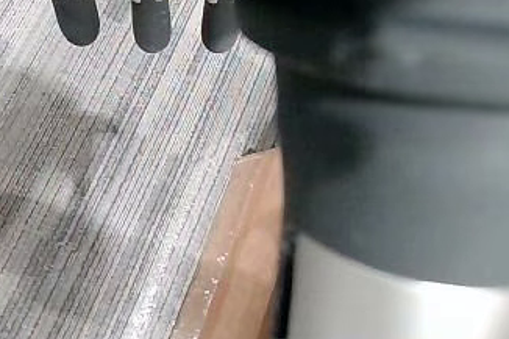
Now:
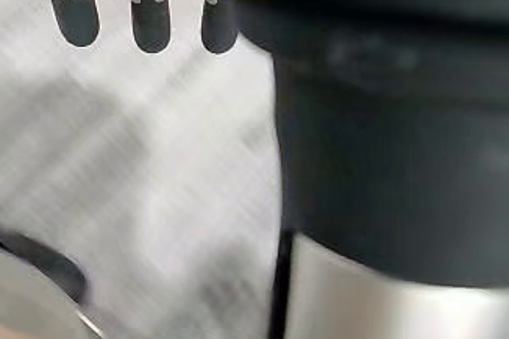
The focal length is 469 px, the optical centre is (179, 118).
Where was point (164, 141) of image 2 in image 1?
[36, 41]
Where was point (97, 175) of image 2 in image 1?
out of view
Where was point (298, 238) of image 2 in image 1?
on the gripper
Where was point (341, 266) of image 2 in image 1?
on the gripper
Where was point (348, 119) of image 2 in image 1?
on the gripper
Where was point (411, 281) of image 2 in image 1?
on the gripper
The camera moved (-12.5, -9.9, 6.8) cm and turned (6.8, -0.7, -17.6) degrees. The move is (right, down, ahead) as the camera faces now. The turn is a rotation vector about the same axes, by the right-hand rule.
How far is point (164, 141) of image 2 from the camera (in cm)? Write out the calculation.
In image 1: (36, 41)
Lens distortion: small
With the camera's turn undone = (36, 41) rotated by (-6.8, 0.7, 17.6) degrees = (66, 59)
Shift in x = 66 - 164 = -98 px
Pixels from centre = 66 - 179 = -113 px
Depth = (focal length * move right - pixels from centre * move ahead) / shift = (469 * (-12.5) - (-113) * 6.8) / (-98) = (-5862.5 - (-768.4)) / (-98) = -5094.1 / (-98) = 52.0 cm
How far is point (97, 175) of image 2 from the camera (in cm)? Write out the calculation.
In image 1: out of view, so can't triangulate
Depth ~ 48.6 cm
